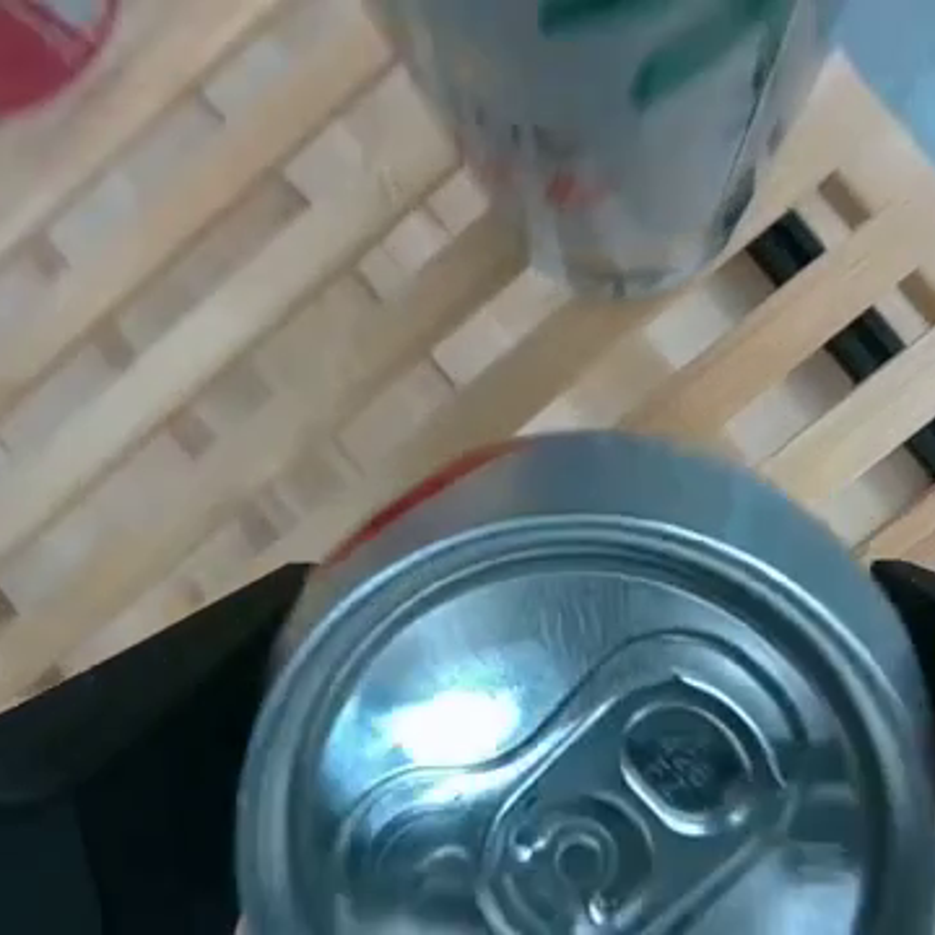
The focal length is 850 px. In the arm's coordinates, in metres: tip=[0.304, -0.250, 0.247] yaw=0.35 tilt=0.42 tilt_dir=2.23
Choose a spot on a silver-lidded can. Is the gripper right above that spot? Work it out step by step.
Silver-lidded can: at (590, 702)
Going straight down, the gripper lands at: (612, 603)
Gap right in the picture ≈ 0.000 m
Gap up in the picture ≈ -0.003 m
Picture right, in the arm's axes = (cos(yaw), sin(yaw)) = (cos(0.35), sin(0.35)) = (0.939, 0.343)
Picture up, in the arm's axes = (-sin(yaw), cos(yaw)) = (-0.343, 0.939)
Move = gap right × picture right + gap up × picture up = 0.000 × (0.939, 0.343) + (-0.003) × (-0.343, 0.939) = (0.001, -0.003) m
Goal = tip + move = (0.304, -0.250) + (0.001, -0.003) = (0.305, -0.253) m
Length of the move = √(0.001² + (-0.003)²) = 0.003 m
Lined up (within 0.02 m)? 0.003 < 0.02, so yes
